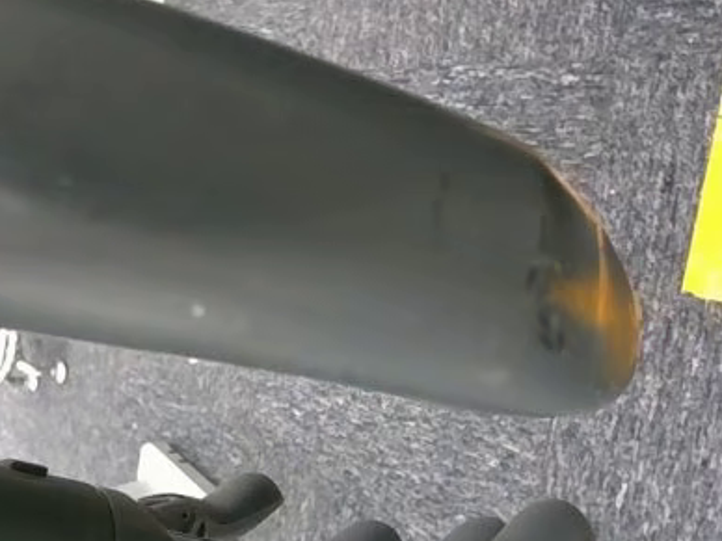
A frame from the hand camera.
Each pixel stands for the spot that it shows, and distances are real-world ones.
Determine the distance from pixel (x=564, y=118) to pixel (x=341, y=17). 366 mm
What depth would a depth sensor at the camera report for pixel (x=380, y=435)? 873 mm
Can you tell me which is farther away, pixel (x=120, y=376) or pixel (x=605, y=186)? pixel (x=120, y=376)
